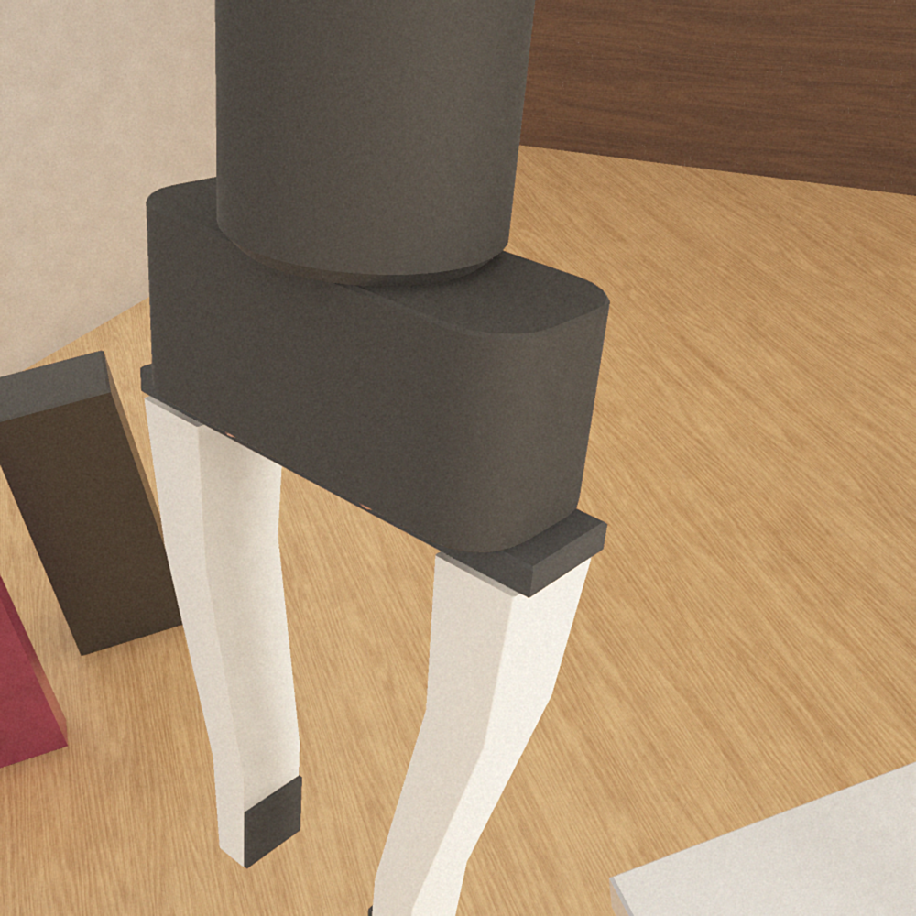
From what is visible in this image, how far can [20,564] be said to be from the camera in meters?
2.060

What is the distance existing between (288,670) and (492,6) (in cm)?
15.8

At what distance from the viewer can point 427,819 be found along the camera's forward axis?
8.89 inches

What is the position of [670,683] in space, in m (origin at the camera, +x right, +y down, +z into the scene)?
(0.290, 0.308, 1.636)

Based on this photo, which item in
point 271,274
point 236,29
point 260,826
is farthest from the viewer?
point 260,826

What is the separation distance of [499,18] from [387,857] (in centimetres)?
15.9

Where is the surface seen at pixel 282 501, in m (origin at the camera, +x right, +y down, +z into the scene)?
(-0.309, 0.077, 2.112)

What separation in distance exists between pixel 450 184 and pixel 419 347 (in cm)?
2.4

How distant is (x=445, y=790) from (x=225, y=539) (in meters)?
0.070

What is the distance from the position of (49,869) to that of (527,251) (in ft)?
5.842

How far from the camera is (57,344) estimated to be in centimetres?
271.3

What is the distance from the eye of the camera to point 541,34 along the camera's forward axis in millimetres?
3163

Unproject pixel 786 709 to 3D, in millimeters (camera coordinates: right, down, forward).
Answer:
(430, 329, 1572)

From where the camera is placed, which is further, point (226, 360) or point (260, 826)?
point (260, 826)

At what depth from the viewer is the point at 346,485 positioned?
198 millimetres

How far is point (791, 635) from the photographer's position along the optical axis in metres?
1.681

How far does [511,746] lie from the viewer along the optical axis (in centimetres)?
22.1

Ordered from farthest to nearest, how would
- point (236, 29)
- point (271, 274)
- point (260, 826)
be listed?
point (260, 826) → point (271, 274) → point (236, 29)

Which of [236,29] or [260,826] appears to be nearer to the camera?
[236,29]

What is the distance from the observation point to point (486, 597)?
193mm

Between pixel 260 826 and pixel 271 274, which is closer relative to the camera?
pixel 271 274

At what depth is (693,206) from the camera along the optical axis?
2903 millimetres
